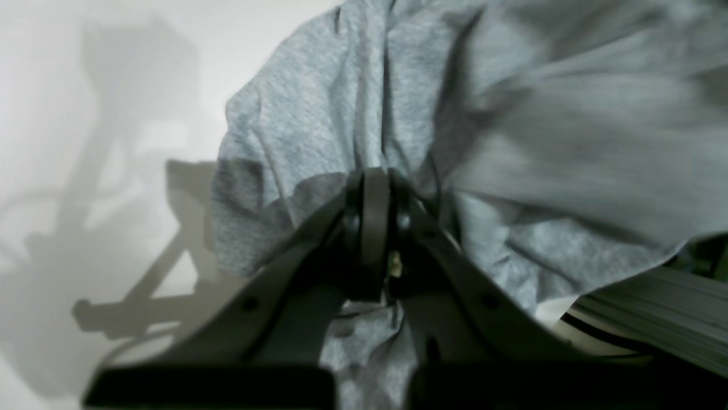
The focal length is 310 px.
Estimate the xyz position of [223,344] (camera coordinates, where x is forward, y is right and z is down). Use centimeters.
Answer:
(5.4, -2.6, 2.4)

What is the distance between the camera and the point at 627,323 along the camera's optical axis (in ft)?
0.981

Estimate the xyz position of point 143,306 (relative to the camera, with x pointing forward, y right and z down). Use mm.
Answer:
(153, -113, 49)

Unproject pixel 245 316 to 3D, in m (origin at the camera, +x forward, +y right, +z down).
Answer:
(0.061, -0.025, 0.021)

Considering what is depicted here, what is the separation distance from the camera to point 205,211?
0.153 meters

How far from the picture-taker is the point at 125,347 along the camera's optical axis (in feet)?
0.502

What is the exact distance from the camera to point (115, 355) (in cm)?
15.2

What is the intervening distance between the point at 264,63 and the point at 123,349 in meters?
0.159

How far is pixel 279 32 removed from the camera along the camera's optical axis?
15.3 centimetres

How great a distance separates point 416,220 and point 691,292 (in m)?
0.343

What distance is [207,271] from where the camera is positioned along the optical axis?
6.32 inches

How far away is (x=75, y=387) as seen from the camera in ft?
0.485

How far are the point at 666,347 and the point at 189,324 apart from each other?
1.261ft

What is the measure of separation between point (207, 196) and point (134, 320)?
72 mm

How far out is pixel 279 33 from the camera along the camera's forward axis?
6.01 inches

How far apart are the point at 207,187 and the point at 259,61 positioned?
6.7cm

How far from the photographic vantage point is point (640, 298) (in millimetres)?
296
